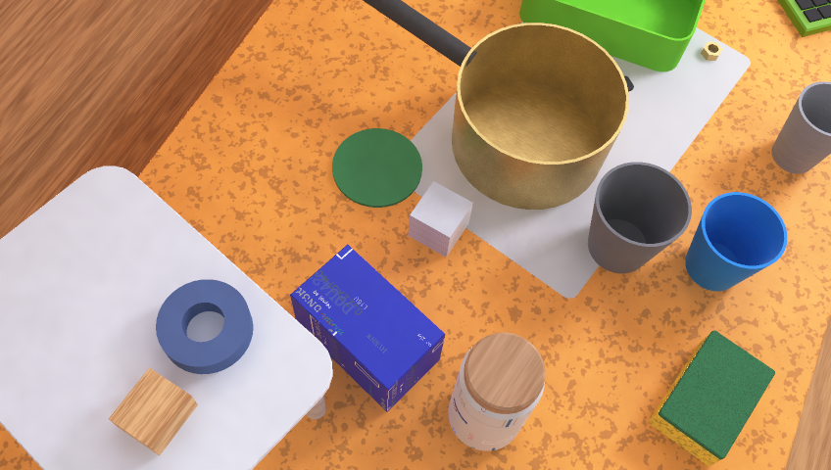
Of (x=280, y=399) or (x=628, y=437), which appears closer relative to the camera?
(x=280, y=399)

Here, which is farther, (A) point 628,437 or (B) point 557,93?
(B) point 557,93

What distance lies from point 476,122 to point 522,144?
0.056 metres

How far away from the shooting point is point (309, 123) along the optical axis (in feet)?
2.988

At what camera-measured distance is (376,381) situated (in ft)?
2.357

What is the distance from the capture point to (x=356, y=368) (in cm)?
74.5

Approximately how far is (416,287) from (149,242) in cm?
26.6

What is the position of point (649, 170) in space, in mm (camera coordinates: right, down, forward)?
(223, -61, 803)

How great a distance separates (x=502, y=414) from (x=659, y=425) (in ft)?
0.638

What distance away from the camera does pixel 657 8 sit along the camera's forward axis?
1.001 m

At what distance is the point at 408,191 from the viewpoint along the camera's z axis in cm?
87.4

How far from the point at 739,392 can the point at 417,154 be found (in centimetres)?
39.2

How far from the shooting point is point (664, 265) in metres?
0.854

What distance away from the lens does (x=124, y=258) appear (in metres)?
0.679

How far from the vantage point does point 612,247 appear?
79.1 centimetres

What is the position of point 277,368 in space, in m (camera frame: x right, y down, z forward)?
(-0.105, 0.102, 0.644)

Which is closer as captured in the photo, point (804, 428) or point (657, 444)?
point (657, 444)

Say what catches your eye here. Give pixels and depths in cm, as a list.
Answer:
- pot [527, 108]: 92.8 cm
- nut [713, 48]: 97.6 cm
